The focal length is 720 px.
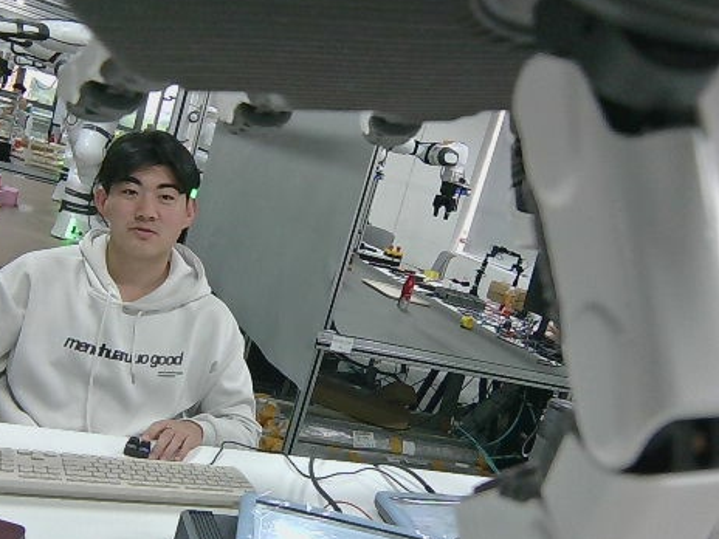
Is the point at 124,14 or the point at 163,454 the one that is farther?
the point at 163,454

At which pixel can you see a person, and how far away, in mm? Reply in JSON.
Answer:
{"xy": [121, 347], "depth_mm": 1405}

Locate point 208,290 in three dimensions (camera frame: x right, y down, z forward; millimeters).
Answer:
(-331, 46, 1555)

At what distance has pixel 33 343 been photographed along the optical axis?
1348 mm

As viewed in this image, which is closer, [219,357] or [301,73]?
[301,73]

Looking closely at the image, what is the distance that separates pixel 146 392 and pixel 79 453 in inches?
12.63

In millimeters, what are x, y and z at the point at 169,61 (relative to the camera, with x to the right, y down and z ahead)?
(-28, -30, 103)

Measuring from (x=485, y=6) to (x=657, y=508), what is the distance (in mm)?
65

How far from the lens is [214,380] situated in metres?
1.503

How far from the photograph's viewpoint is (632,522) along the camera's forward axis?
0.089 metres

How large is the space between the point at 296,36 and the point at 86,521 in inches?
38.58

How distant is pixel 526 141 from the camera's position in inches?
3.70

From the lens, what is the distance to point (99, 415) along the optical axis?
4.497ft

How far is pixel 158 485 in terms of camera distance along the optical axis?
1044mm

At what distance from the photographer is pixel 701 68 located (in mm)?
79

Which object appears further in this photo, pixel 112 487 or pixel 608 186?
pixel 112 487

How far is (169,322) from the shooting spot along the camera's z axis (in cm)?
146.5

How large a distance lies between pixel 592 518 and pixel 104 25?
0.302ft
